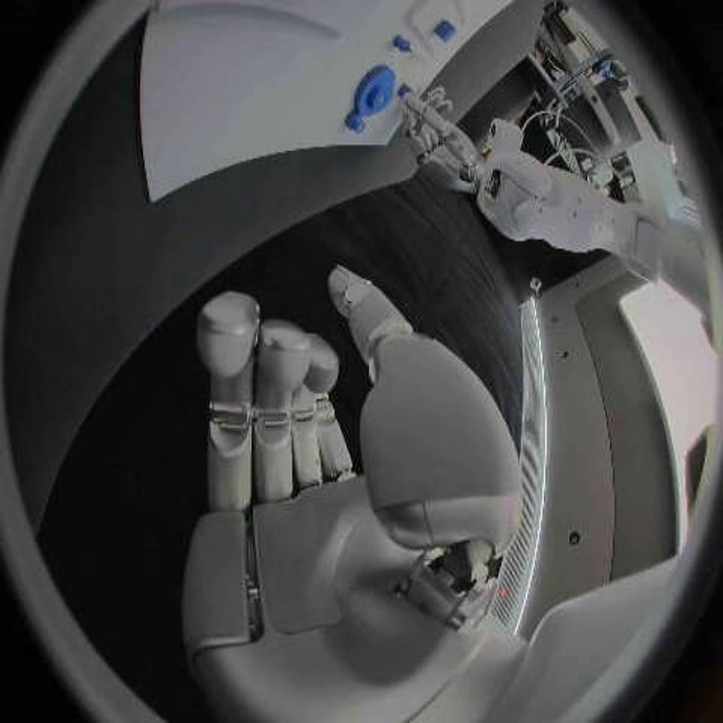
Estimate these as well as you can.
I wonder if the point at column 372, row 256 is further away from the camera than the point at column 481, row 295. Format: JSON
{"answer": false}
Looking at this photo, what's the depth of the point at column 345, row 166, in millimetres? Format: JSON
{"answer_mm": 284}
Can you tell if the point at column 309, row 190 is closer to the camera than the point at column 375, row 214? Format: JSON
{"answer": true}
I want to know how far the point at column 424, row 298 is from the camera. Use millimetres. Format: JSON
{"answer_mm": 1131}
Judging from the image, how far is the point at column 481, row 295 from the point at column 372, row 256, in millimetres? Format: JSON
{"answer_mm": 1206}
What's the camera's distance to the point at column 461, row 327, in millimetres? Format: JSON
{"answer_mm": 1283}
